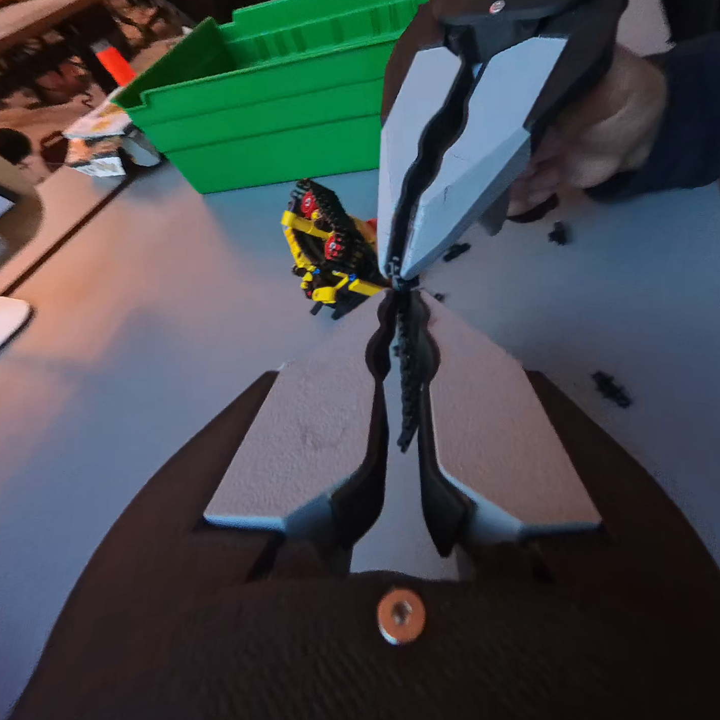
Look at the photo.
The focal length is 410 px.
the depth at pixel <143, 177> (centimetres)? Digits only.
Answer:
50.5
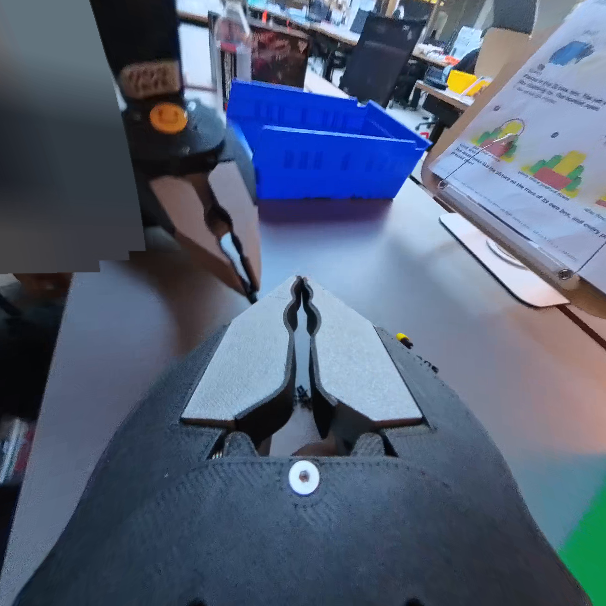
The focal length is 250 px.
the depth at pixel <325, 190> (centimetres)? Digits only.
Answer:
42.1
